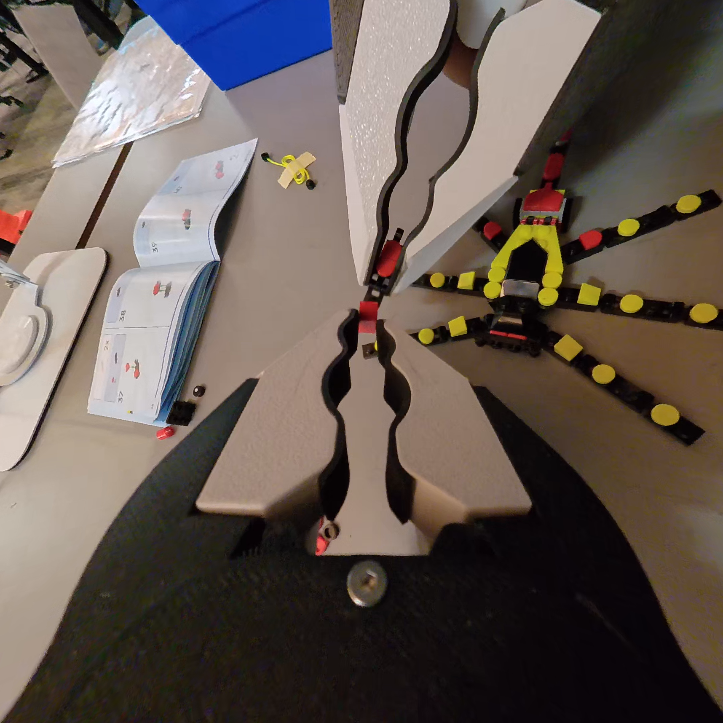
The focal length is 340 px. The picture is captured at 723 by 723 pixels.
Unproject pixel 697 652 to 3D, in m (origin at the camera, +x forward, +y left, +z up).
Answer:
(0.113, -0.113, -0.098)

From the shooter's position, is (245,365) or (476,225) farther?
(245,365)

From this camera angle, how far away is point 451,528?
2.38 inches

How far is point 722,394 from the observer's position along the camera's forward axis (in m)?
0.128

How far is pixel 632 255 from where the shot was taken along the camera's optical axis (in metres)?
0.155

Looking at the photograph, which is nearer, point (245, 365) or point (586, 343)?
point (586, 343)

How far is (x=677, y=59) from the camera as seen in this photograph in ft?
0.559

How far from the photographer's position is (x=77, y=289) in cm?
35.4

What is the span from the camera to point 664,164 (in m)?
0.159

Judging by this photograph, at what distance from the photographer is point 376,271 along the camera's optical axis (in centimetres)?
14.2

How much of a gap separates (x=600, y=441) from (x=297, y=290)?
0.192m

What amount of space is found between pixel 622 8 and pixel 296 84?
0.308m

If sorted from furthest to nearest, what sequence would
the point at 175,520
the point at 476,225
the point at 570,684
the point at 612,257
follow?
the point at 476,225
the point at 612,257
the point at 175,520
the point at 570,684

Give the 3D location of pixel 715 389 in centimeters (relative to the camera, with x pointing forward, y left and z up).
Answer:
(12.9, -13.9, -1.1)

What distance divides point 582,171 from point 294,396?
0.195 m

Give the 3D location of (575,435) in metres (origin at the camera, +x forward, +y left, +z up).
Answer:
(0.145, -0.092, -0.032)

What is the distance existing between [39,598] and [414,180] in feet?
1.273

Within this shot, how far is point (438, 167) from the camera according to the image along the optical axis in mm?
216

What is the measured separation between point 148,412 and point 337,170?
8.75 inches

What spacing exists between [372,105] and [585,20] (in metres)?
0.060

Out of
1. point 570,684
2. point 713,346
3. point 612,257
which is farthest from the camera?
point 612,257

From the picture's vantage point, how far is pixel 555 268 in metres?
0.148

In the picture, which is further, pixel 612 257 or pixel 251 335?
pixel 251 335
